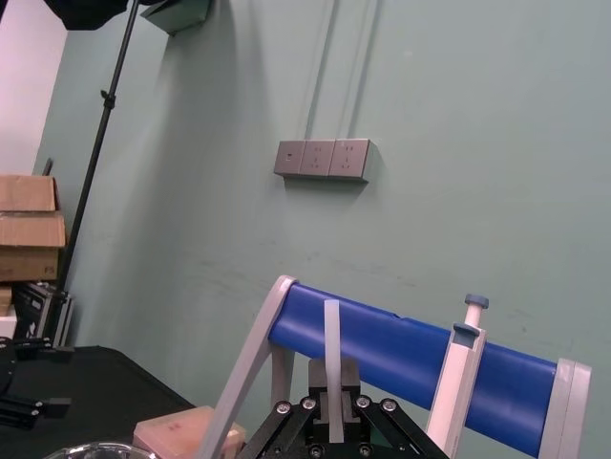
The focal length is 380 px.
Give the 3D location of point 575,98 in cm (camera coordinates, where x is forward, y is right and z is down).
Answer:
(61.9, 44.2, -22.7)

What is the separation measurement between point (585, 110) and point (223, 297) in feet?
2.969

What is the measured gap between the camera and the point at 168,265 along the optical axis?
1.240 metres

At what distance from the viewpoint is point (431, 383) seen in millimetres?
310

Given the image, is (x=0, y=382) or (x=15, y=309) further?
(x=15, y=309)

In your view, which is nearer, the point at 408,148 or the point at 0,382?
the point at 0,382

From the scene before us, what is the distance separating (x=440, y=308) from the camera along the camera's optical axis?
27.40 inches

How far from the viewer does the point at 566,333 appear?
0.574 m

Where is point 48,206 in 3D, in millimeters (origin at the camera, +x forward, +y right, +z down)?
(1615, -1133, -128)

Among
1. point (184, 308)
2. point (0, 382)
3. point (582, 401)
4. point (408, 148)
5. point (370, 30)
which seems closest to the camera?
point (582, 401)

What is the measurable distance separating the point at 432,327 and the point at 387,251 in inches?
17.88

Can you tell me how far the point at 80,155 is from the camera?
188.9 cm

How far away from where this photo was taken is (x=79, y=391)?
596 millimetres

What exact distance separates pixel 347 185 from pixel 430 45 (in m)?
0.343

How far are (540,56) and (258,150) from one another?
0.691m

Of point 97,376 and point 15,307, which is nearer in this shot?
point 97,376

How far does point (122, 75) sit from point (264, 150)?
43.17 inches

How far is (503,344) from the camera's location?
623 millimetres

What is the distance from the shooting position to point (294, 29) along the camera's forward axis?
1.057 meters

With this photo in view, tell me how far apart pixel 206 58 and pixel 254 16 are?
0.767ft

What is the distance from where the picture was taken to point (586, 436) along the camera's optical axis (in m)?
0.538

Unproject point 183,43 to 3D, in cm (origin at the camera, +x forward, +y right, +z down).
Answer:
(141.3, -47.6, -72.7)

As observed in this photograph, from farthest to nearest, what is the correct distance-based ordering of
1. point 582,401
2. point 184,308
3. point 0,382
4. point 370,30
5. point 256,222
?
1. point 184,308
2. point 256,222
3. point 370,30
4. point 0,382
5. point 582,401
